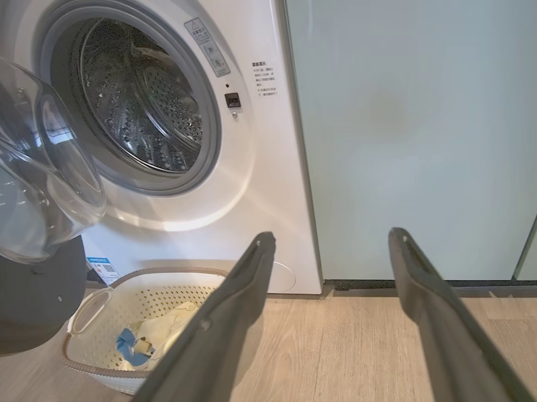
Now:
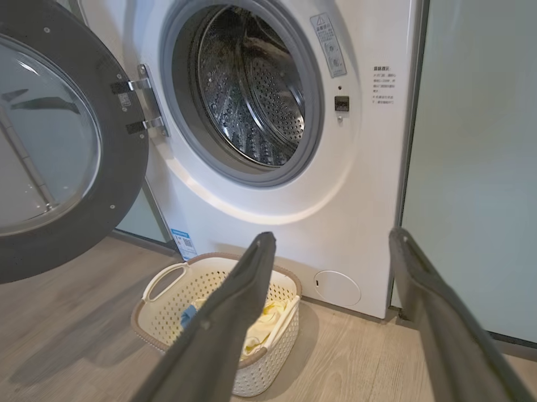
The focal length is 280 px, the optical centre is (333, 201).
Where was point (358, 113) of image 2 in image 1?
[249, 107]
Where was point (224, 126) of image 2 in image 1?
[126, 141]
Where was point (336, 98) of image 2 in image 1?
[226, 95]
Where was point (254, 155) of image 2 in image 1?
[165, 166]
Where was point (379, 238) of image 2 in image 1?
[298, 221]
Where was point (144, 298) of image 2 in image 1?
[70, 331]
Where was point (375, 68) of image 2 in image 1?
[253, 64]
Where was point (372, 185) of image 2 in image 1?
[278, 171]
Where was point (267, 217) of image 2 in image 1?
[187, 222]
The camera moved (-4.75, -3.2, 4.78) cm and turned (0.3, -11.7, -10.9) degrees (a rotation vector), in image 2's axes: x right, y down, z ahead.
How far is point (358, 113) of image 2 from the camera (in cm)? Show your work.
In image 1: (249, 107)
Lens distortion: small
Corrected for the turn = (249, 107) rotated by (-0.3, 11.7, 10.9) degrees = (326, 103)
Shift in x = 326 − 358 = -32 px
Pixels from centre = 326 − 333 = -7 px
Depth = (focal length × move right − pixels from centre × move ahead) ÷ shift = (280 × (-4.75) − (-7) × 4.78) ÷ (-32) = (-1330 − (-33.46)) ÷ (-32) = -1296.54 ÷ (-32) = 40.5 cm
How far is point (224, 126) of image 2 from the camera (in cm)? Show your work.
In image 1: (126, 141)
Lens distortion: too large to triangulate
Depth by eye ≈ 59.8 cm
